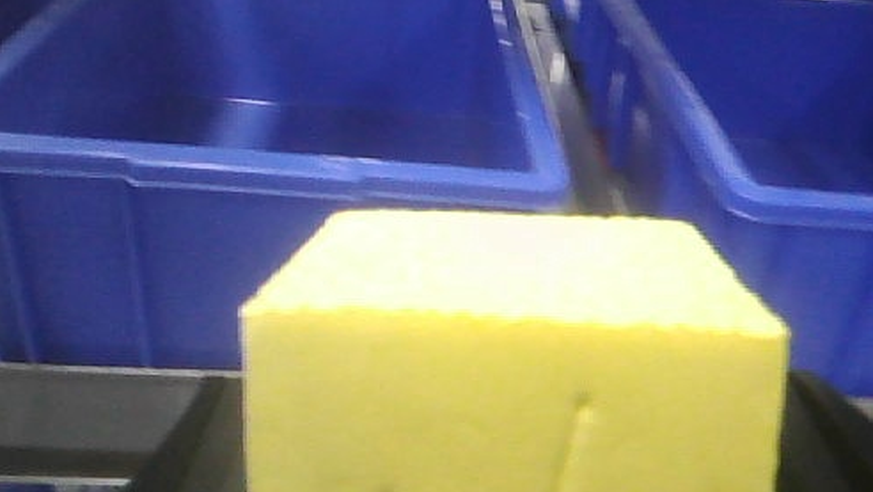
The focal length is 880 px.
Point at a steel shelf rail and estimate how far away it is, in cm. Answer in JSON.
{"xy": [48, 420], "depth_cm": 53.5}
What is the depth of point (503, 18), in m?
0.789
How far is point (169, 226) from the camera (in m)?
0.500
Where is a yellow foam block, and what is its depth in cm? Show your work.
Pixel: (517, 457)
Edges: (245, 429), (779, 429)
Size in the image = 779 − 245 = 534 px
True size ≈ 5.1 cm
Distance = focal length × true size ÷ size in the image = 880 × 5.1 ÷ 534 = 8.4 cm
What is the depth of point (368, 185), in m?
0.478
